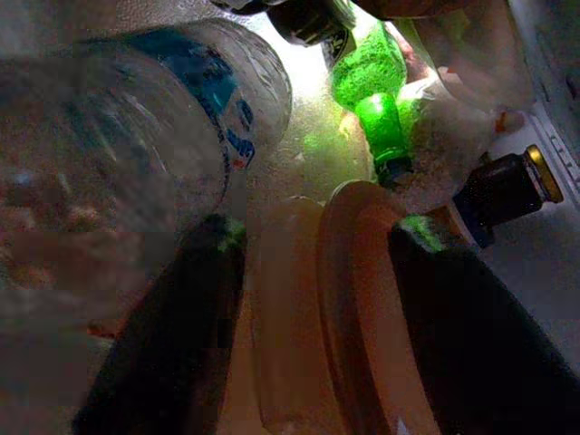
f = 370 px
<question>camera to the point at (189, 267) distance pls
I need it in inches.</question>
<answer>Its depth is about 2.8 inches.</answer>
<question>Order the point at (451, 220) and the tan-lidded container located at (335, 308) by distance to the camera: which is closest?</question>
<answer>It's the tan-lidded container located at (335, 308).</answer>
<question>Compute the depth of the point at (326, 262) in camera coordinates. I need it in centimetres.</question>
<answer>Approximately 9.4 centimetres.</answer>
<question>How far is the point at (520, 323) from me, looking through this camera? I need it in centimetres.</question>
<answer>Roughly 6.2 centimetres from the viewpoint.</answer>
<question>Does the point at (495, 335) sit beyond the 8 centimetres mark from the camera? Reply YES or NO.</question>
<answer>NO.</answer>
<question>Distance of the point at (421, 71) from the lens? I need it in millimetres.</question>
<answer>About 358 millimetres.</answer>
